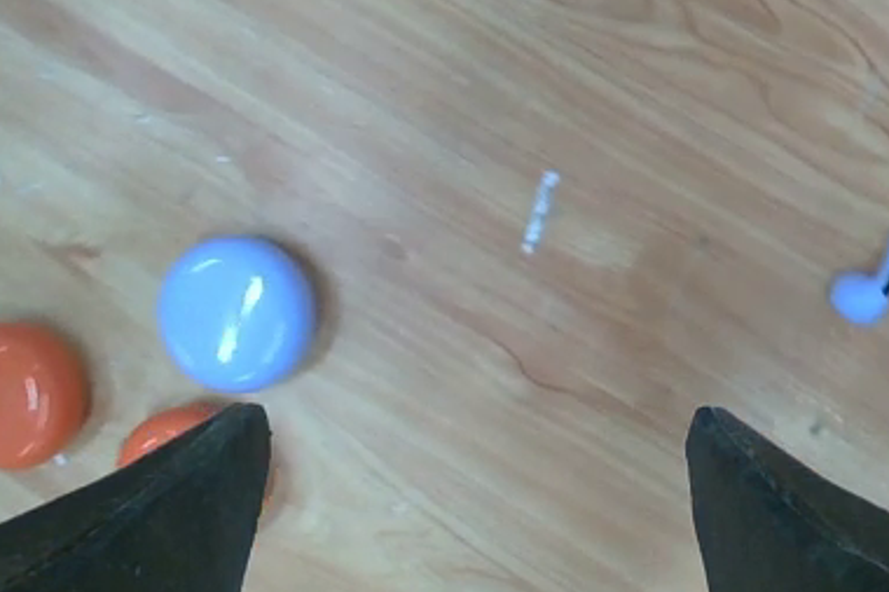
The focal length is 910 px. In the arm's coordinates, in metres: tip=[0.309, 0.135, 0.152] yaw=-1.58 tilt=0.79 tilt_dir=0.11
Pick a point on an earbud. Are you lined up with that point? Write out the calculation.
Earbud: at (862, 296)
Going straight down, the gripper lands at: (549, 339)
Gap right in the picture ≈ 0.092 m
Gap up in the picture ≈ 0.015 m
Picture right, in the arm's axes = (cos(yaw), sin(yaw)) = (cos(-1.58), sin(-1.58)) = (-0.009, -1.000)
Picture up, in the arm's axes = (-sin(yaw), cos(yaw)) = (1.000, -0.009)
Move = gap right × picture right + gap up × picture up = 0.092 × (-0.009, -1.000) + 0.015 × (1.000, -0.009) = (0.014, -0.092) m
Goal = tip + move = (0.309, 0.135) + (0.014, -0.092) = (0.323, 0.043) m
Distance to move = √(0.014² + (-0.092)²) = 0.093 m
Lined up (within 0.02 m)? 0.093 ≥ 0.02, so no
